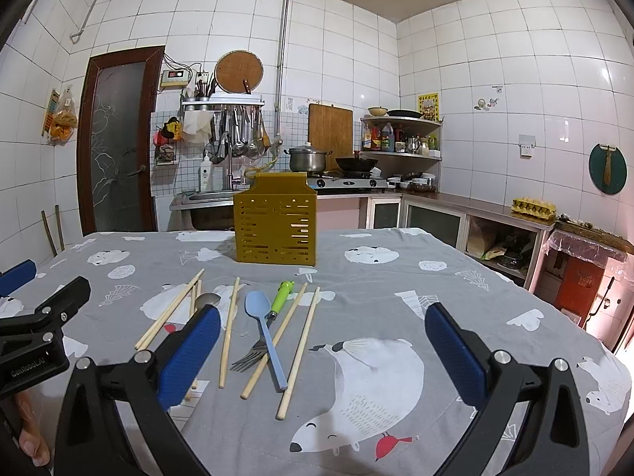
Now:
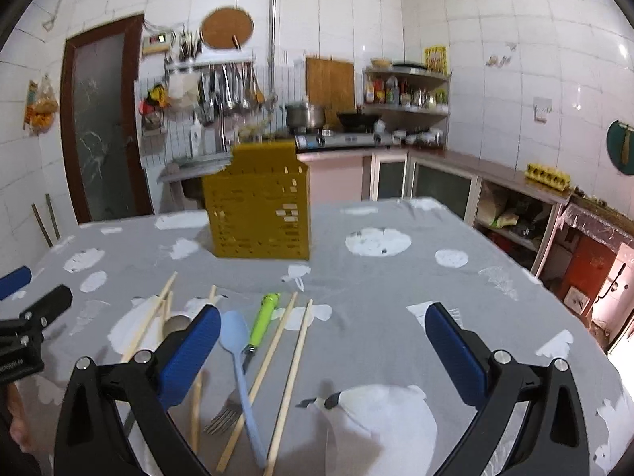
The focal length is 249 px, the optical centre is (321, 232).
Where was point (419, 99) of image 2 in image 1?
[413, 146]
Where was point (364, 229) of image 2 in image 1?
[360, 247]
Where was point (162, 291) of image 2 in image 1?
[191, 281]
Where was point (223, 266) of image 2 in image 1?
[244, 267]
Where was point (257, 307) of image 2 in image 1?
[275, 291]
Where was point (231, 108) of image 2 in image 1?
[239, 148]
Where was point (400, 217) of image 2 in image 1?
[391, 239]
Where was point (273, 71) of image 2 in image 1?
[279, 116]
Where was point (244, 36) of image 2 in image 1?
[254, 80]
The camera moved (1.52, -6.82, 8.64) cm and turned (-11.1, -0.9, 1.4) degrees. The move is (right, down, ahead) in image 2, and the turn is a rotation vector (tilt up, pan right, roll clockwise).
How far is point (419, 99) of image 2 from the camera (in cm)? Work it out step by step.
In image 1: (413, 146)
Lens distortion: too large to triangulate
Depth by eye: about 165.3 cm
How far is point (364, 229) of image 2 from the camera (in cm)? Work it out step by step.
In image 1: (360, 247)
Lens distortion: small
Without the rotation = (360, 247) rotated by (11.1, 0.9, -1.4) degrees = (364, 198)
Shift in y = 198 - 229 = -31 px
Pixels from centre = 198 - 232 = -34 px
Depth = (focal length * move down - pixels from centre * move ahead) / shift = (249 * (-6.82) - (-34) * 8.64) / (-31) = (-1698.18 - (-293.76)) / (-31) = -1404.42 / (-31) = 45.3 cm
